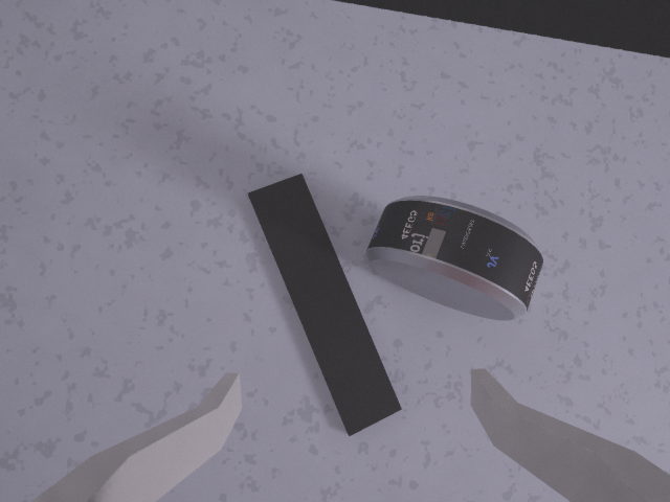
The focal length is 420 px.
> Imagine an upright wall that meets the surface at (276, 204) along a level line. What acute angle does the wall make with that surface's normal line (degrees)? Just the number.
0
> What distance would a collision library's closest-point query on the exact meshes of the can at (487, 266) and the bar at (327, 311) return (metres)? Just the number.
0.018
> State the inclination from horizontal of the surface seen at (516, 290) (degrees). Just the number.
26
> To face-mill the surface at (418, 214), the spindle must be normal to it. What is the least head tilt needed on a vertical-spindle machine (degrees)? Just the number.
50
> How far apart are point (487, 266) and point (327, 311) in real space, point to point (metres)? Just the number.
0.100
